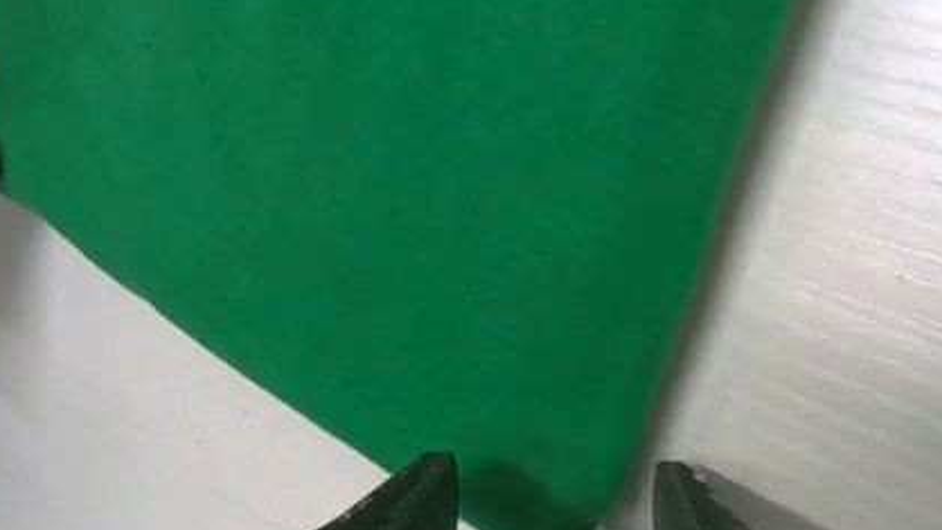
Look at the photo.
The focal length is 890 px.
<question>After going 5.5 centimeters forward, am I still short of the green cloth at pixel (390, 104)? Reply YES or NO.</question>
<answer>YES</answer>
<question>How far must I translate sideways so my jaws align with the green cloth at pixel (390, 104), in centimetres? Round it.</question>
<answer>left: 3 centimeters</answer>
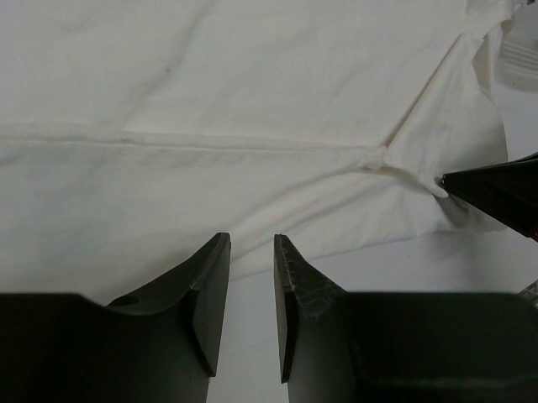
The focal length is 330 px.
<question>After going 8 centimeters forward, am I still short of the cloth at pixel (166, 123)? Reply YES or NO.</question>
<answer>NO</answer>
<question>How far must I translate sideways so my jaws align with the cloth at pixel (166, 123), in centimetres? Round it.</question>
<answer>left: 5 centimeters</answer>
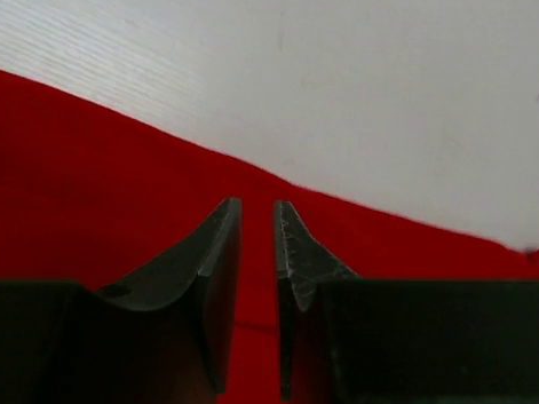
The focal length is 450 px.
<question>After going 9 centimeters forward, am I still short of the red fabric at pixel (40, 183)? Reply YES or NO.</question>
<answer>NO</answer>
<question>How far must I translate sideways so my jaws align with the red fabric at pixel (40, 183), in centimetres? Round it.</question>
<answer>left: 10 centimeters</answer>
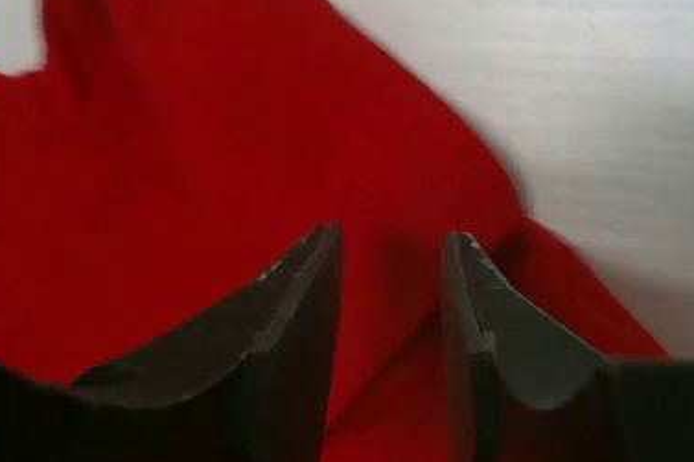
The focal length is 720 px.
<question>After going 3 centimeters forward, am I still short of the red cloth at pixel (39, 219)? Reply YES or NO.</question>
<answer>YES</answer>
<question>How far must I translate sideways so my jaws align with the red cloth at pixel (39, 219), in centimetres? Round it.</question>
<answer>left: 13 centimeters</answer>
